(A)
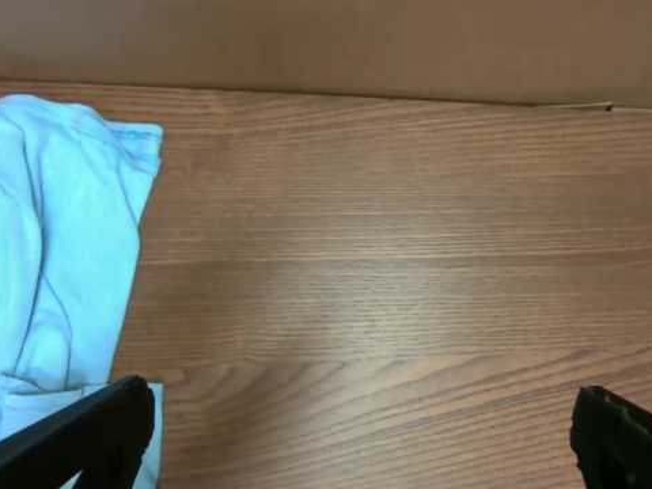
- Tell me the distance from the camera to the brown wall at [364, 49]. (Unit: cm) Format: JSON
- {"result_cm": 37.1}
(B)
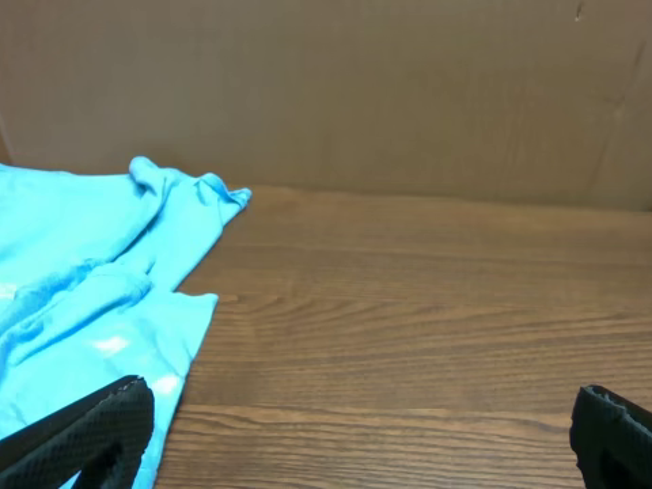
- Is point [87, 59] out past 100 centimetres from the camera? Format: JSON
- {"result": false}
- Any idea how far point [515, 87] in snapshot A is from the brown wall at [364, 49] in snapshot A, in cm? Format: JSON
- {"result_cm": 16.8}
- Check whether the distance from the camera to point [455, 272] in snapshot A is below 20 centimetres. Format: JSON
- {"result": false}
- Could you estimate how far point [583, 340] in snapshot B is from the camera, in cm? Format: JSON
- {"result_cm": 36.5}
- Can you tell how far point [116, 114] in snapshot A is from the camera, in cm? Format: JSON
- {"result_cm": 41.5}
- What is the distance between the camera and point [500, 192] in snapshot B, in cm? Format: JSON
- {"result_cm": 62.1}
